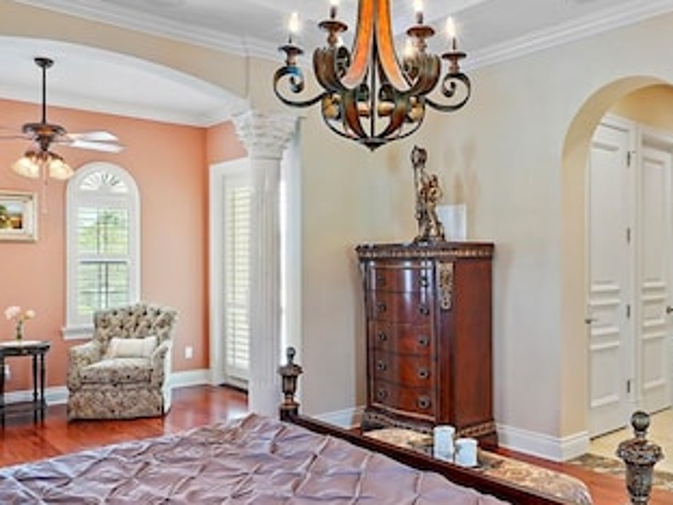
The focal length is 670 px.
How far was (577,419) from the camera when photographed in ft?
14.5

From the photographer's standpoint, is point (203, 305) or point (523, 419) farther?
point (203, 305)

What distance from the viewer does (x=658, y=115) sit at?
546 cm

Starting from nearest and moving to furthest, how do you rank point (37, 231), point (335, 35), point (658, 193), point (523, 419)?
1. point (335, 35)
2. point (523, 419)
3. point (658, 193)
4. point (37, 231)

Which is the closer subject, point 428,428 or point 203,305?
point 428,428

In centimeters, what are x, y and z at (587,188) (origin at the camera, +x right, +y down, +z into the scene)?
(182, -46, 462)

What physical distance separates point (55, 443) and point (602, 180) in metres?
4.59

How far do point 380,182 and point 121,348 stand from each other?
279cm

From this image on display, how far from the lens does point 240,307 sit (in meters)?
7.46

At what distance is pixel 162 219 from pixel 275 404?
3.17 metres

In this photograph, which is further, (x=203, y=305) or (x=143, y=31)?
(x=203, y=305)

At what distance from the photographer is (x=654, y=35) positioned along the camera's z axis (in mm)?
3753

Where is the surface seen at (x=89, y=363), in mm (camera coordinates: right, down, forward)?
(-2088, 976, 6178)

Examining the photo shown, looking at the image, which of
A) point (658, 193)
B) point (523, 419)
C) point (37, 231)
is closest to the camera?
point (523, 419)

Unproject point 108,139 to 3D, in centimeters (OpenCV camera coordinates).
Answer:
(-168, -85, 547)

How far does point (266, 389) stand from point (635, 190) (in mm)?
3324

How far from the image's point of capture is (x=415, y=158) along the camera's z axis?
517 cm

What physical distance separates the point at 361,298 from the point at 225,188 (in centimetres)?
271

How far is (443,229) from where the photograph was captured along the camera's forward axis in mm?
5063

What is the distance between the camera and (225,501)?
2.09 meters

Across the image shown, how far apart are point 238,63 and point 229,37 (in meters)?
0.19

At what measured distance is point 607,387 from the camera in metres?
4.86

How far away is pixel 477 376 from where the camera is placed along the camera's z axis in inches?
185
